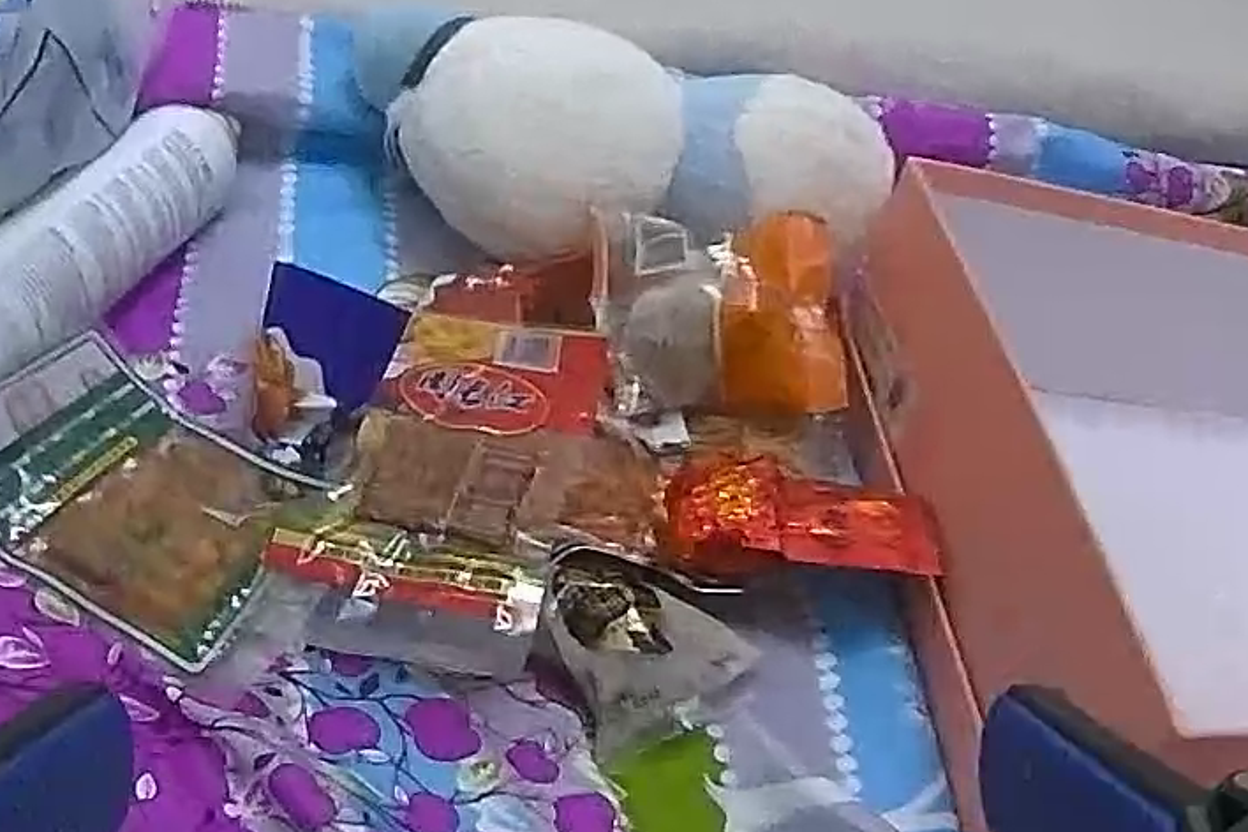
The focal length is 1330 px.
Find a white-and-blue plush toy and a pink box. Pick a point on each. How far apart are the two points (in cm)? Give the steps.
White-and-blue plush toy: at (527, 122), depth ≈ 58.1 cm
Pink box: at (1243, 496), depth ≈ 62.6 cm
Difference across the image ≈ 41.0 cm
Depth difference = 62.6 - 58.1 = 4.5 cm
Distance = √(difference across the image² + depth difference²) = √(41.0² + 4.5²) = 41.2 cm
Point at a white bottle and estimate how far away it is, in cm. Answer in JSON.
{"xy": [37, 281], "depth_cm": 48.8}
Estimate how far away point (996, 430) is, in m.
0.46
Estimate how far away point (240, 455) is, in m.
0.49
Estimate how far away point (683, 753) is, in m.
0.44
